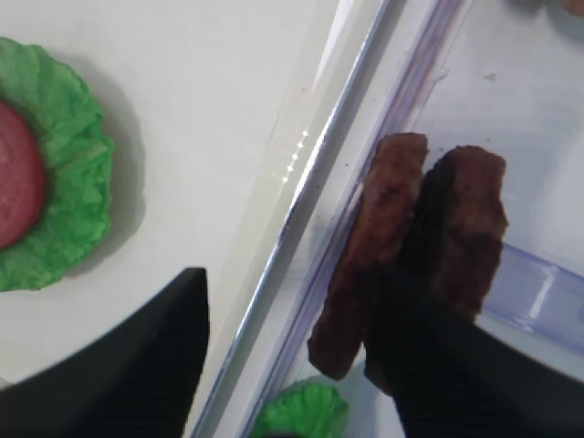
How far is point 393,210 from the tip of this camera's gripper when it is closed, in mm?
36

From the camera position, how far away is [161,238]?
22.7cm

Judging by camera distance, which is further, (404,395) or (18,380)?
(18,380)

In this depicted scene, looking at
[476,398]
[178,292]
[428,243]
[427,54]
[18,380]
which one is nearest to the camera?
[476,398]

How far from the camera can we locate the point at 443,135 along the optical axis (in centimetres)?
20.5

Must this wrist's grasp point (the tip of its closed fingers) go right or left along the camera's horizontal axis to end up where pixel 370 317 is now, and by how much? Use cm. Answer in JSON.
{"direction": "right", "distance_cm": 2.2}

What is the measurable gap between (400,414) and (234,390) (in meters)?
0.149

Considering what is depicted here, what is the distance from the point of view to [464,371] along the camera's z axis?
70 mm

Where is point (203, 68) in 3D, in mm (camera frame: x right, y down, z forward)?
(-43, -65, 213)

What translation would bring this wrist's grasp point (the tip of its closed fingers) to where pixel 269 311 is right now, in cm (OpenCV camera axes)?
(-1.2, 2.9, 10.5)

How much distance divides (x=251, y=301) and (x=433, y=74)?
0.138m

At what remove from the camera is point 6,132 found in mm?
197

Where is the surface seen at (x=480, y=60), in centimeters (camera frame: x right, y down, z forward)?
(8.2, -6.4, 19.9)

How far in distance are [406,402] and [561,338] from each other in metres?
0.151

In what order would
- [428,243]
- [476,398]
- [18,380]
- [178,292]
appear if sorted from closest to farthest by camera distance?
1. [476,398]
2. [178,292]
3. [428,243]
4. [18,380]

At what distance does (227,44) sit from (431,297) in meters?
0.160

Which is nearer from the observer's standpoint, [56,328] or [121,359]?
[121,359]

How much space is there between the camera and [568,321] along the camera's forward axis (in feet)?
0.685

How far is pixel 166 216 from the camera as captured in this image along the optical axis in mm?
225

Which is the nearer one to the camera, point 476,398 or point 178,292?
point 476,398

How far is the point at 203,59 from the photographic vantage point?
8.38 inches

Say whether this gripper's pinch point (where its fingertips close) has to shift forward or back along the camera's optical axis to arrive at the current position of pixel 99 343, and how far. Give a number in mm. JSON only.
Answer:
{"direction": "back", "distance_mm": 42}

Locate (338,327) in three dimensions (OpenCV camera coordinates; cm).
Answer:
(1.3, 3.6, 13.1)

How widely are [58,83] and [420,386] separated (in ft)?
0.635

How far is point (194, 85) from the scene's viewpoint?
0.215 metres

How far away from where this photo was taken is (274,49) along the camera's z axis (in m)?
0.208

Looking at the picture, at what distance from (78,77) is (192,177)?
0.066 meters
